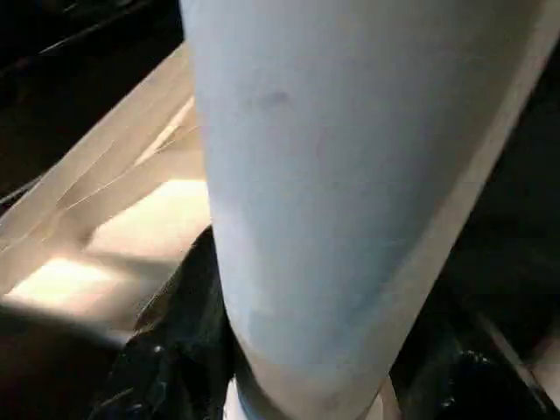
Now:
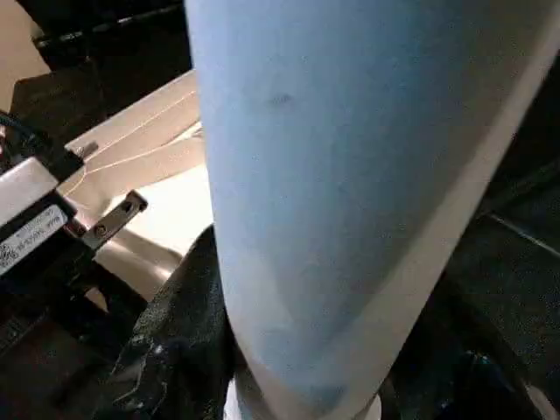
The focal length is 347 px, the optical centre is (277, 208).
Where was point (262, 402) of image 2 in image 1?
on the gripper
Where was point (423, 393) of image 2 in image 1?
on the gripper
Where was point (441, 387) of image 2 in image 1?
on the gripper
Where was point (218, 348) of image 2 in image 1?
on the gripper
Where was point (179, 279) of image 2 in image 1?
on the gripper
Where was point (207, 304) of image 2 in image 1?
on the gripper
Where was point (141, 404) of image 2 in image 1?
on the gripper
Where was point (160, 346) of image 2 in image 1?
on the gripper
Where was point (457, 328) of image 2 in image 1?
on the gripper
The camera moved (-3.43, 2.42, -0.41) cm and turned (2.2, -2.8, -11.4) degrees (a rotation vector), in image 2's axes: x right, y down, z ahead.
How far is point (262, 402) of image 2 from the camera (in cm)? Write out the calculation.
Match in image 1: it moves with the camera, so can't triangulate
Estimated depth: about 8.2 cm
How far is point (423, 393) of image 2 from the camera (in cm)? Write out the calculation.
Match in image 1: it moves with the camera, so can't triangulate
Estimated depth: about 7.0 cm
